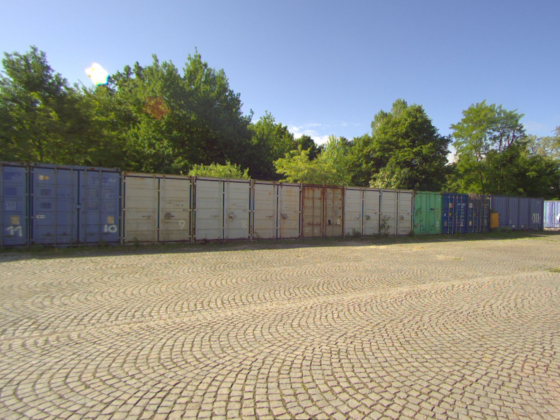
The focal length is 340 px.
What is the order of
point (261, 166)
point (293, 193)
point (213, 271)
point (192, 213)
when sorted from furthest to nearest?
point (261, 166) → point (293, 193) → point (192, 213) → point (213, 271)

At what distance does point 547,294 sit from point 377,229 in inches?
439

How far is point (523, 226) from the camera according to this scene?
2546 cm

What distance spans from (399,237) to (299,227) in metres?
5.50

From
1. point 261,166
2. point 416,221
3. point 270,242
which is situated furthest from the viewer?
point 261,166

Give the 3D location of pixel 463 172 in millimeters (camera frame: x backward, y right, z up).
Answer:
(-43511, 23945, 4660)

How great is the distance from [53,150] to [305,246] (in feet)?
88.6

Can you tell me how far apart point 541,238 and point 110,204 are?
22163 mm

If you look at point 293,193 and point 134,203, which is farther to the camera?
point 293,193

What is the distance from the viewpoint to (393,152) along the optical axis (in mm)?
40544

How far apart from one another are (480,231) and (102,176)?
2154 cm

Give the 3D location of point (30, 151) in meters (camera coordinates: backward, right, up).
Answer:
(-29.52, -20.22, 4.62)

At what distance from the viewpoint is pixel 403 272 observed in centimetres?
845

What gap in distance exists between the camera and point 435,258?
10998mm

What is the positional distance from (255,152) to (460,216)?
20835 millimetres

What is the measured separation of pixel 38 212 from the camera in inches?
453

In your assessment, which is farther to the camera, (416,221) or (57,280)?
(416,221)

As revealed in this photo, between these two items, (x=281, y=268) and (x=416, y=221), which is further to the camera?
(x=416, y=221)

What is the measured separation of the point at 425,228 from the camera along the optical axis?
1975 cm

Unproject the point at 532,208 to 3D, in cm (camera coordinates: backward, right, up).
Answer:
(-2604, 2001, 14)

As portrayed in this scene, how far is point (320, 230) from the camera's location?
53.6ft

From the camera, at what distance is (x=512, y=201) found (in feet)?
81.1

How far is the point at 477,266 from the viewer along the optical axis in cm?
983
